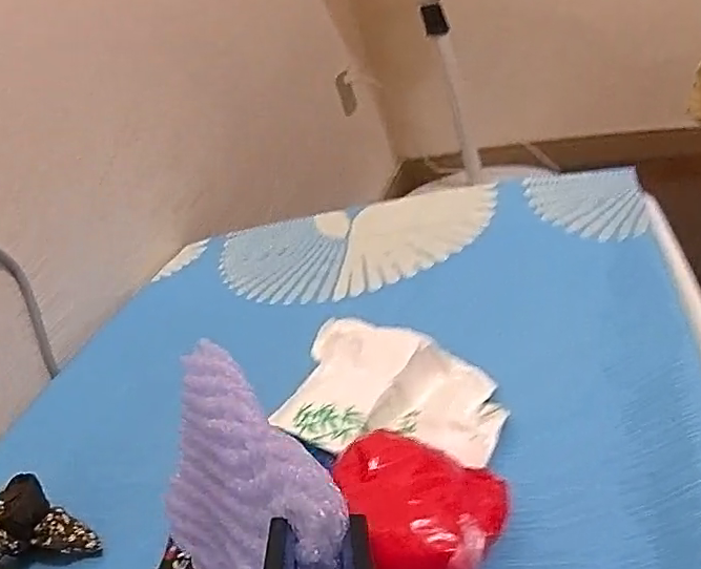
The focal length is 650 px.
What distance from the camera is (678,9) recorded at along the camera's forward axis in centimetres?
128.3

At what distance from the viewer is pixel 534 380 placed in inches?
13.06

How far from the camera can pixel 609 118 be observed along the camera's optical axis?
1.447 metres

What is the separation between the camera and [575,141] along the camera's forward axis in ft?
4.864

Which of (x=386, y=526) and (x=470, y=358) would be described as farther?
(x=470, y=358)

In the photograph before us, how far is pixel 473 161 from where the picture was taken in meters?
1.370

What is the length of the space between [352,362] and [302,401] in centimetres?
3.6

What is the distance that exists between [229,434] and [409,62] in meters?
1.478

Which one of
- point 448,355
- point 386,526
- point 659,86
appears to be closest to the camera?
point 386,526

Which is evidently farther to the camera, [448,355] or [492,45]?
[492,45]

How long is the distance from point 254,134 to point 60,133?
15.75 inches

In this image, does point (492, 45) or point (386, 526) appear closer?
point (386, 526)

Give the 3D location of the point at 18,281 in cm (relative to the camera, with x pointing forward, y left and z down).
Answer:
(45.8, 25.7, -0.9)

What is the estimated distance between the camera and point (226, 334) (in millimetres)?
483

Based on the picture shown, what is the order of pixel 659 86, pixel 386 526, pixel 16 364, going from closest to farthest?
pixel 386 526
pixel 16 364
pixel 659 86

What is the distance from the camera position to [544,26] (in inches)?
54.21

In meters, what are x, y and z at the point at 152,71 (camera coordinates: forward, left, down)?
(0.669, 0.213, -0.242)

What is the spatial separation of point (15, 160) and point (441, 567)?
44.7 cm

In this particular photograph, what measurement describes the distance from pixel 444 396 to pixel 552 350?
2.87 inches

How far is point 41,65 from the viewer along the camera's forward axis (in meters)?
0.503

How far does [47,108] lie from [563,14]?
1227 mm

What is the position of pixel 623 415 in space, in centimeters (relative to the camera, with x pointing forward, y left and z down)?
(28.6, -13.2, 5.9)

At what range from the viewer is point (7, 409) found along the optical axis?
42.8 cm
